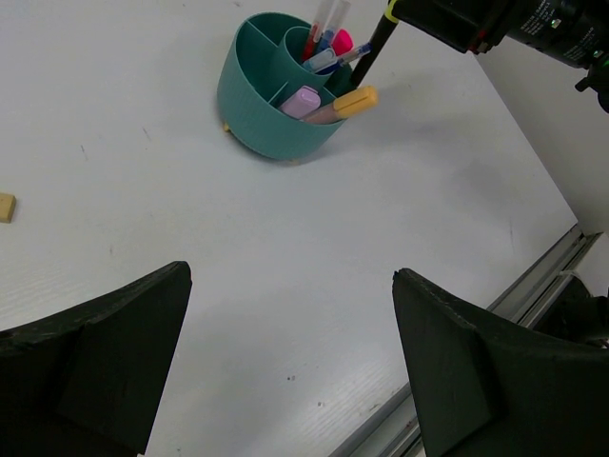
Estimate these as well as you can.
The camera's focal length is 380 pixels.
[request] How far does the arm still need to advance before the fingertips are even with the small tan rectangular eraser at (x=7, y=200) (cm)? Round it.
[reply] Close to 13 centimetres.
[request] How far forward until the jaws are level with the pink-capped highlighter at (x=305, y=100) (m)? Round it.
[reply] 0.22 metres forward.
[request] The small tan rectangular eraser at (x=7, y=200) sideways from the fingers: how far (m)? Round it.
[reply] 0.24 metres left, approximately.
